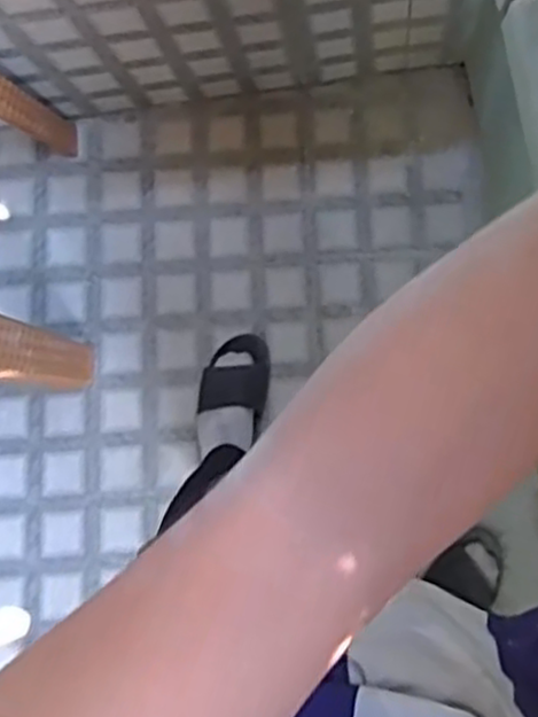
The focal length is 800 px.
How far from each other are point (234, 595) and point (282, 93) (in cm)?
135.6

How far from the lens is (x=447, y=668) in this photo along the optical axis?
1.474 feet

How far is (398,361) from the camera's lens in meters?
0.256

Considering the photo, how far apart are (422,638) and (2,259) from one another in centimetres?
126.2

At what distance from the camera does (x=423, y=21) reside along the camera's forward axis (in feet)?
4.128

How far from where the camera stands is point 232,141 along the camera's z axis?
149.4cm

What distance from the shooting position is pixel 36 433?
1.521 metres

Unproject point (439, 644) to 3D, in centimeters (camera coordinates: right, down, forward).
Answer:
(9.6, 15.1, 46.1)

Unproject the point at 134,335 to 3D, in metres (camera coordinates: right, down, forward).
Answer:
(-0.236, -0.054, 1.502)

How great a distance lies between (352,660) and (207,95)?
124.3cm

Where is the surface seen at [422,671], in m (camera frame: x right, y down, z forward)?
(0.082, 0.158, 0.443)

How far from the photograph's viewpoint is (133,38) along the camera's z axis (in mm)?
1225

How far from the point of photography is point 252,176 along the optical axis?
149.1 centimetres

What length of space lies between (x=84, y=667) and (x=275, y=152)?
52.21 inches

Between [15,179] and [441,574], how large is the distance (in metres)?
1.051

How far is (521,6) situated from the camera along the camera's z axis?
0.930 m

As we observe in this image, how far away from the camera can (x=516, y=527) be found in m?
1.419

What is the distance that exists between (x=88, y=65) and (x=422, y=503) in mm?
1223
